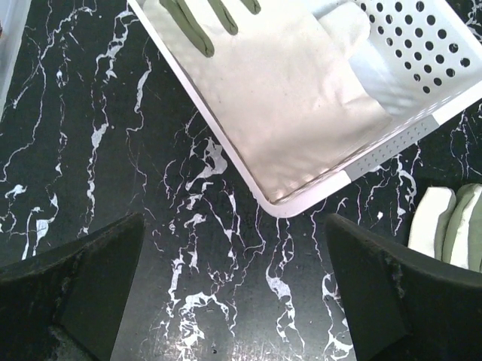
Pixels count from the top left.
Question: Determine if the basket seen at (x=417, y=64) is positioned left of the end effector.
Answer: nope

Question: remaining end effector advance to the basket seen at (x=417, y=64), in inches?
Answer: approximately 7.1in

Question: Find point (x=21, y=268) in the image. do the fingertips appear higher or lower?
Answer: higher

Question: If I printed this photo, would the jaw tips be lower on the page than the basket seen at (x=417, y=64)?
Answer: yep

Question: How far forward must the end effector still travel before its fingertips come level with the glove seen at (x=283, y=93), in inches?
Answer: approximately 6.6in

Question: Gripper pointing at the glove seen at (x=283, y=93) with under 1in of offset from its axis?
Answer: nope

